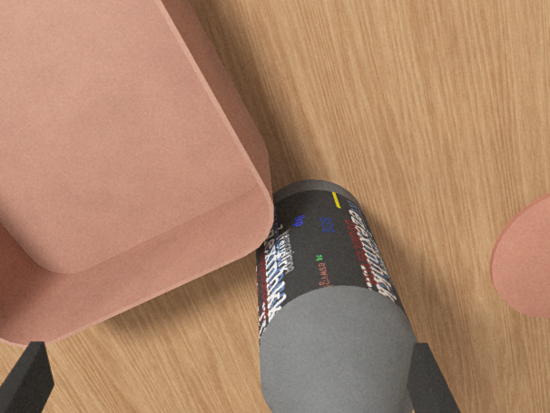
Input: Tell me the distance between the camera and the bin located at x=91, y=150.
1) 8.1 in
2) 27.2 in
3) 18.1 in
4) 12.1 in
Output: 4)
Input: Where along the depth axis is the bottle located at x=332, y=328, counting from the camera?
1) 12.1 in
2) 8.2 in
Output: 2)
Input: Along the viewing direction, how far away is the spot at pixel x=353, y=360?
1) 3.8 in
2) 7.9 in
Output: 2)
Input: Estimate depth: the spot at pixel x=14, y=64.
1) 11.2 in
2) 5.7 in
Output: 1)
